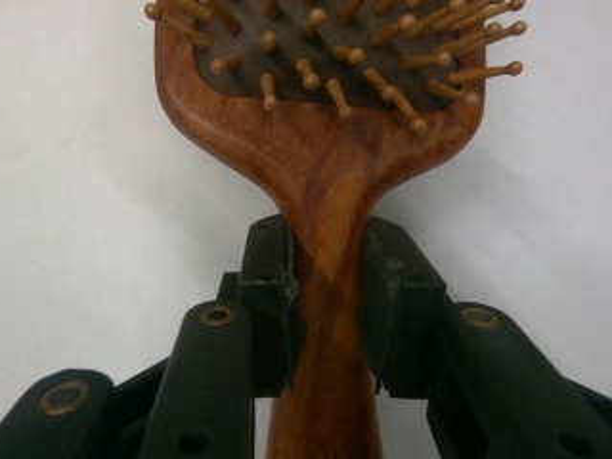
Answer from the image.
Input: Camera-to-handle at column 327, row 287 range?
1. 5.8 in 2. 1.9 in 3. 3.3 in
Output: 3
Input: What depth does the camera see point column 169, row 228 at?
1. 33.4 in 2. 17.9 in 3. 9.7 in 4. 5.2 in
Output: 4
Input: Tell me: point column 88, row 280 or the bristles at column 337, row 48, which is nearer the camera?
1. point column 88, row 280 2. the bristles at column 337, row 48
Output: 2
